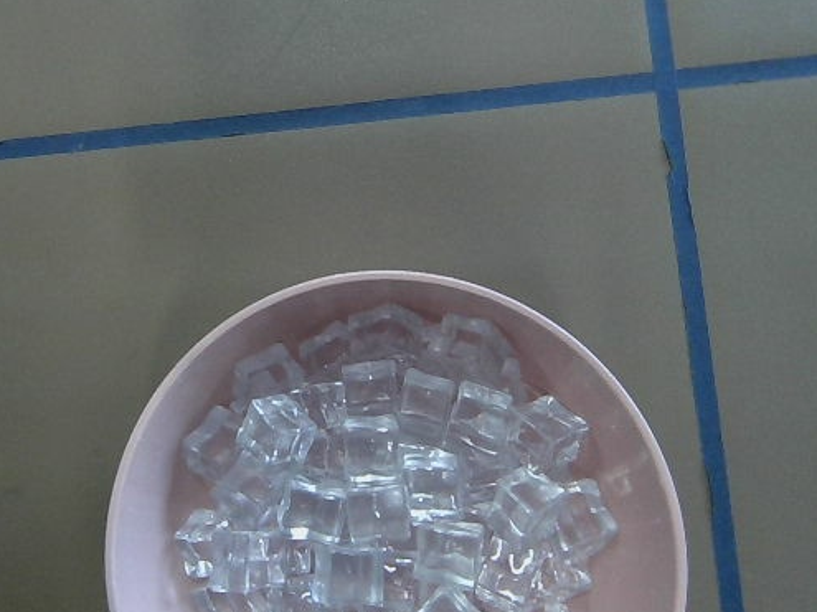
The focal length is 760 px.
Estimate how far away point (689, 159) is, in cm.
36.6
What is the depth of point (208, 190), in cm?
38.3
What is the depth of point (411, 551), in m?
0.307
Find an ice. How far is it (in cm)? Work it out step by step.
Pixel: (428, 395)
Endpoints: (415, 439), (432, 375)
Span in pixels = sqrt((432 - 415)**2 + (439 - 375)**2) = 66 px
Actual span ~ 2.7 cm
Distance = focal length * actual span / span in pixels = 760 * 2.7 / 66 = 31.1 cm
